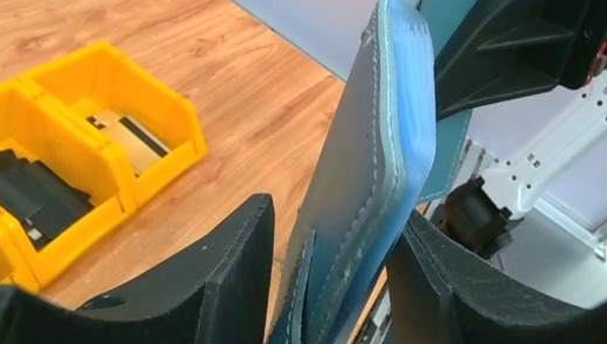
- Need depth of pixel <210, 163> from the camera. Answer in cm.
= 66.2
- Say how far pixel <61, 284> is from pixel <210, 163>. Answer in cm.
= 22.9
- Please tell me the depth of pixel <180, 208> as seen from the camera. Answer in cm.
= 60.3
